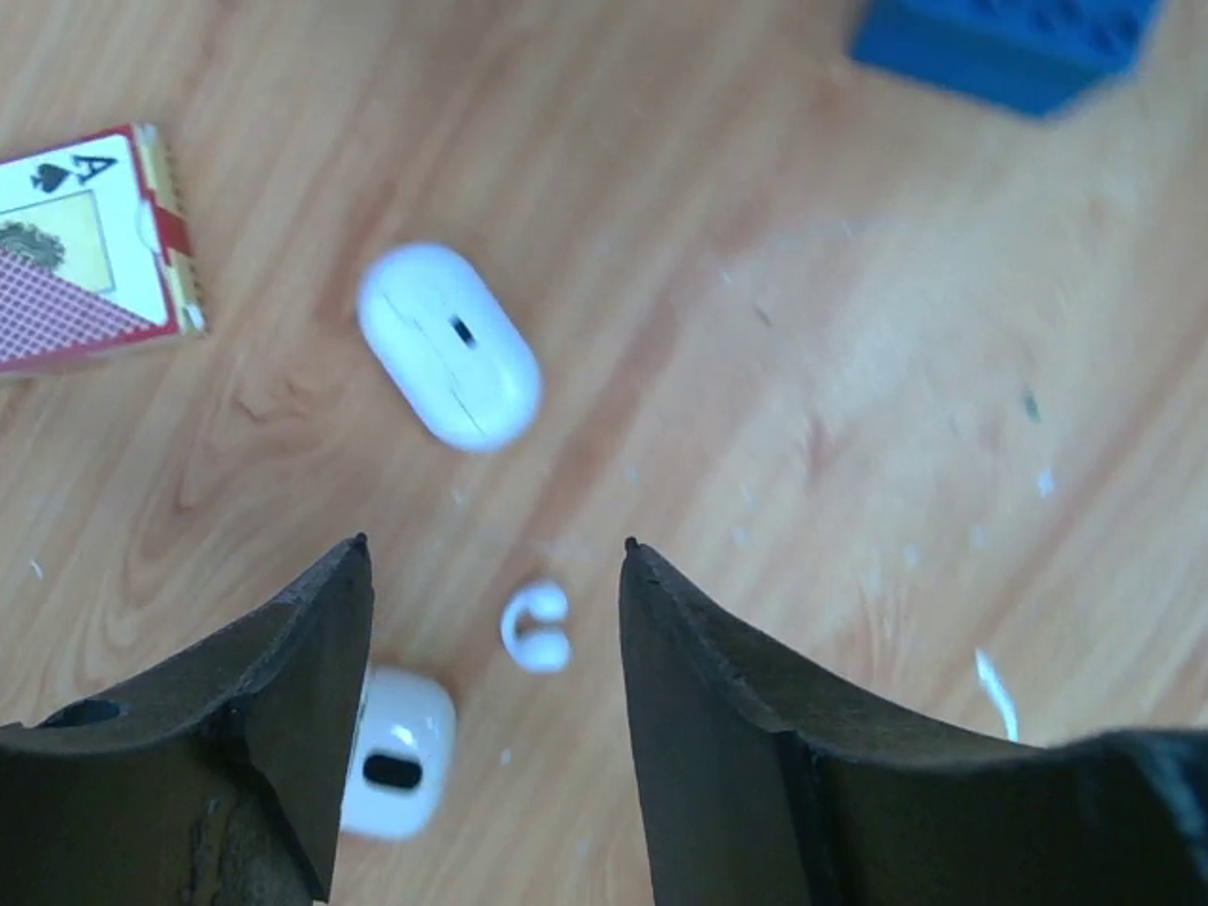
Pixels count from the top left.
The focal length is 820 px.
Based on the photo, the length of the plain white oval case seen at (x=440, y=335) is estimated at 6.7 cm.
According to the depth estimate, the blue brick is 21.8 cm from the camera.
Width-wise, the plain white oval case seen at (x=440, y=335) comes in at 3.8 cm.
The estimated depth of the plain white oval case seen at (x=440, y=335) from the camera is 24.0 cm.
